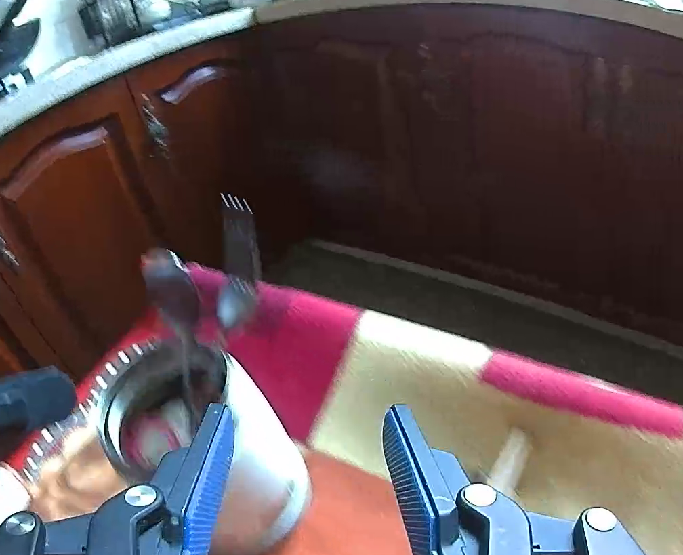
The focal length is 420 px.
Q: How much deeper does point (37, 75) sit in the image than point (88, 152) (mm)?
A: 234 mm farther.
Q: Please identify which of point (471, 4) and point (400, 326) is nearest the camera.
A: Point (400, 326) is in front.
Q: distance camera point (516, 3)
Use mm.
A: Somewhere near 588 mm.
Q: Distance, point (516, 3) to point (471, 4) (mm)?
A: Somewhere around 92 mm.
Q: Find the distance between point (297, 499) and the camera. Use mm.
A: About 239 mm from the camera.
Q: distance camera point (1, 161)
Use mm.
A: 510 mm, roughly.
Q: How far apart, point to point, are point (297, 499) and point (400, 326) (mm)?
A: Roughly 142 mm in a straight line.
